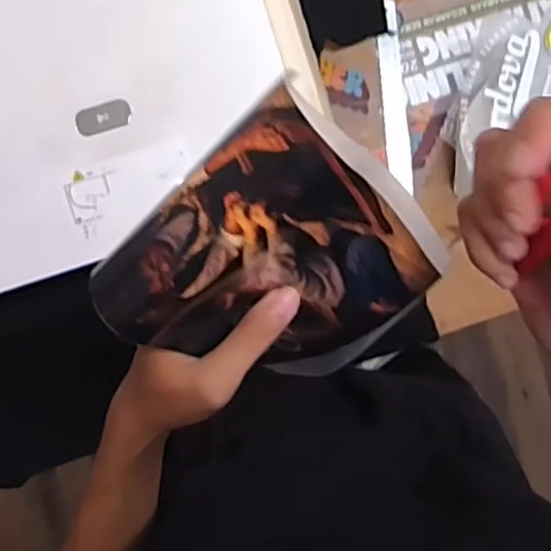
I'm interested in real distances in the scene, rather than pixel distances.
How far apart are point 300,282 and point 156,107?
317 millimetres

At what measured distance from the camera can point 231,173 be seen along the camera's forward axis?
0.269 meters

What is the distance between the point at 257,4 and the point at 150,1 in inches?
3.90

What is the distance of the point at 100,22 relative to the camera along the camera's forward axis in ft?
1.954

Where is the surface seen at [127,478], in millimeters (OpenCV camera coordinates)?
(-85, 117, 383)

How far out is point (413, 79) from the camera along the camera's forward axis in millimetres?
791

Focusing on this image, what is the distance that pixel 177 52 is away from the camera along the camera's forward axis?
598 mm

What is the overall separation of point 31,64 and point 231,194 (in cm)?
40.8

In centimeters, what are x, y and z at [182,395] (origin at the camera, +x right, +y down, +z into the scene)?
(-4.7, 6.0, 33.1)

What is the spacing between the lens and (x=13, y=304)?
2.230ft

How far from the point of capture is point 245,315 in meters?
0.348

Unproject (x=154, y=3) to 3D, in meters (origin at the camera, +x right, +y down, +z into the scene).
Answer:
(-0.111, -0.250, 0.599)

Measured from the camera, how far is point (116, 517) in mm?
387

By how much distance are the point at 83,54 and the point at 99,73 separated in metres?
0.022

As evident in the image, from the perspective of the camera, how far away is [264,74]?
594 millimetres

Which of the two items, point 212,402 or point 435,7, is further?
point 435,7

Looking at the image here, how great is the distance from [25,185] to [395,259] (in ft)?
1.275

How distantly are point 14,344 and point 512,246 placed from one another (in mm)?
570

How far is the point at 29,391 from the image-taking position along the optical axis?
0.720m
